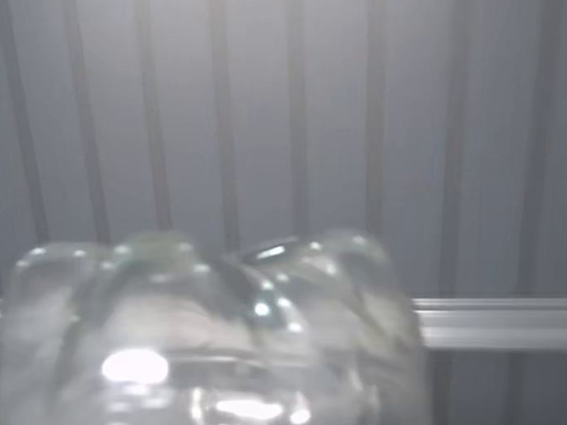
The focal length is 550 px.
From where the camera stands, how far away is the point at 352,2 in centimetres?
41.1

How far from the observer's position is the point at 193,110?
1.426 ft

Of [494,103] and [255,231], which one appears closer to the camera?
[494,103]

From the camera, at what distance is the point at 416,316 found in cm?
44.5

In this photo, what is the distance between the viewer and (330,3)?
41.2 centimetres

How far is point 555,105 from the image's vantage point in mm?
420

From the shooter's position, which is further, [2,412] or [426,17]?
[426,17]

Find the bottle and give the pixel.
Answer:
[207, 384]

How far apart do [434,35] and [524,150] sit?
101 mm

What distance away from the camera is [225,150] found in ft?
1.442

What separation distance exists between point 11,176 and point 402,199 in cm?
32.4

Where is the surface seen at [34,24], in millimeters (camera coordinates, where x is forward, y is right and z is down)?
(427, -198, -137)

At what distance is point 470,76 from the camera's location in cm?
41.8

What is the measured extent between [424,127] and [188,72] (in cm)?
17.9

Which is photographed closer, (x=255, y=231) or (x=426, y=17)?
(x=426, y=17)

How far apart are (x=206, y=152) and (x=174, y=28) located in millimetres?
89

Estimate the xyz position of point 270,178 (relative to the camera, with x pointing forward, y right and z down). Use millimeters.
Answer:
(443, -14, -23)

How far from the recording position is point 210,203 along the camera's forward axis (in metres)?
0.451
